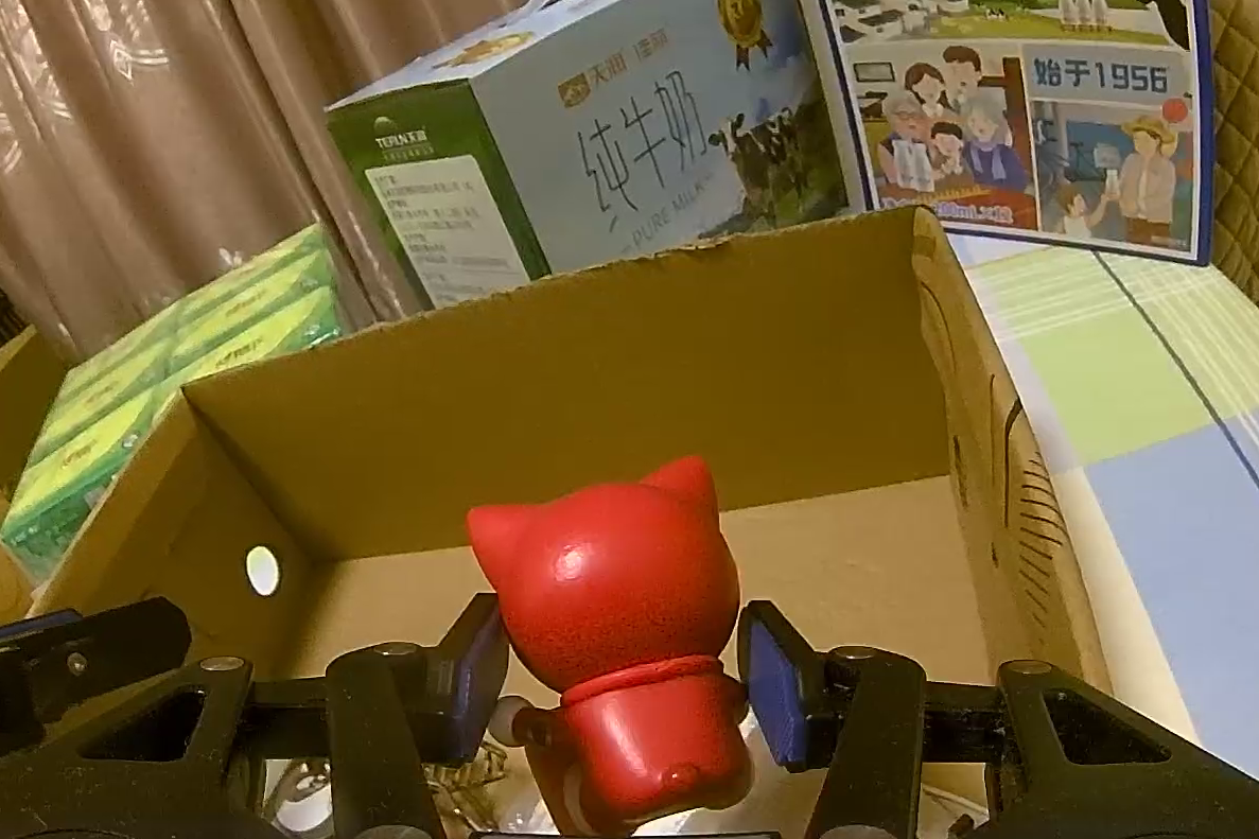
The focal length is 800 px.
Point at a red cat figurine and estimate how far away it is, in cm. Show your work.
Pixel: (616, 580)
Edge pixels: (531, 670), (732, 631)
Span in the image = √((732 − 531)² + (670 − 631)²) = 205 px
Actual span ≈ 3.3 cm
Distance = focal length × actual span / span in the image = 800 × 3.3 / 205 = 12.9 cm
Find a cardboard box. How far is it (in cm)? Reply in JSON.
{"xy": [646, 106], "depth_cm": 36.3}
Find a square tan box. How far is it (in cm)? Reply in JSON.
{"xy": [828, 365], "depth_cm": 28.6}
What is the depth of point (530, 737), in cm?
12.4
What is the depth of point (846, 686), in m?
0.095
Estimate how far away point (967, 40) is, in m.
0.366
